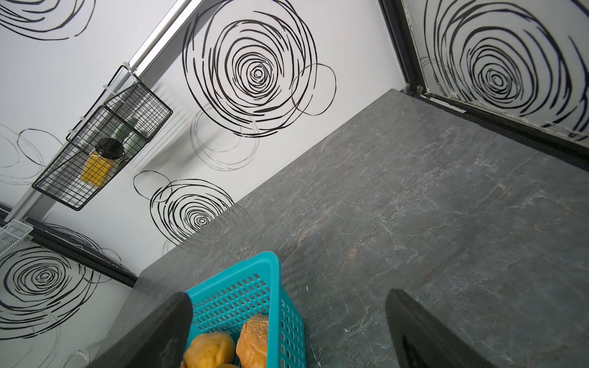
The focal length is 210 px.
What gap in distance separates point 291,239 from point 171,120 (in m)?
0.448

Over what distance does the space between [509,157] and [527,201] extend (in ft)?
0.219

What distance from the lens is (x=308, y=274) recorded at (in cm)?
33.9

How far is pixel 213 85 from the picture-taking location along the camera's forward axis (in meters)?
0.524

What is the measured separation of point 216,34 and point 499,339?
0.630 metres

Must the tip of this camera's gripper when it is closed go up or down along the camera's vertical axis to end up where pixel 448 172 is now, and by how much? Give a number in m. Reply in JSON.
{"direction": "up", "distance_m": 0.064}

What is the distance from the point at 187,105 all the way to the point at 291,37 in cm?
30.9

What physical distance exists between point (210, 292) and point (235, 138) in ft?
1.321

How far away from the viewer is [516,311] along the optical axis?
180mm

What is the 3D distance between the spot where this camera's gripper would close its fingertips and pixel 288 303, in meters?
0.182

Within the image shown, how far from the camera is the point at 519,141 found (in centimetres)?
26.9

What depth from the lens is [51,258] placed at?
71.0 cm

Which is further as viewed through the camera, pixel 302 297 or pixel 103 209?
pixel 103 209

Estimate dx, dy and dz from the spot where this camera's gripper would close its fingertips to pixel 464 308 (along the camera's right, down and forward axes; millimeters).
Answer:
(171, 64, 105)

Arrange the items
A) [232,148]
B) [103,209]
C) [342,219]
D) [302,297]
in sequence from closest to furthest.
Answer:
[302,297] < [342,219] < [232,148] < [103,209]

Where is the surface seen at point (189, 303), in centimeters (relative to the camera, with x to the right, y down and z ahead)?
(-4.5, 5.1, 9.3)

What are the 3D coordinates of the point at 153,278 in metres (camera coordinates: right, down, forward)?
(-0.477, 0.315, 0.724)

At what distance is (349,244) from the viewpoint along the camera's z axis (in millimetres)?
326

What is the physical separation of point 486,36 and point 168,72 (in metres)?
0.621

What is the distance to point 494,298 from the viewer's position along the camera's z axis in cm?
19.2

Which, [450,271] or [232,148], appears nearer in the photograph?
[450,271]

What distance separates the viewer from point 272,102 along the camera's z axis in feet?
1.809

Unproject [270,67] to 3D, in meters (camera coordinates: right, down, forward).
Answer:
(-0.046, -0.266, 0.509)

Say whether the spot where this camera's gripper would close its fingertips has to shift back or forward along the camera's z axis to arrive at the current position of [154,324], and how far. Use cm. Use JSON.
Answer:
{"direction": "back", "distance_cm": 2.2}

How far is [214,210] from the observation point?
0.727 m

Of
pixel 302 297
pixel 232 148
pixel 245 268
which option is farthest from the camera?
pixel 232 148

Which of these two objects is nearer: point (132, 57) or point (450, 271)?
point (450, 271)
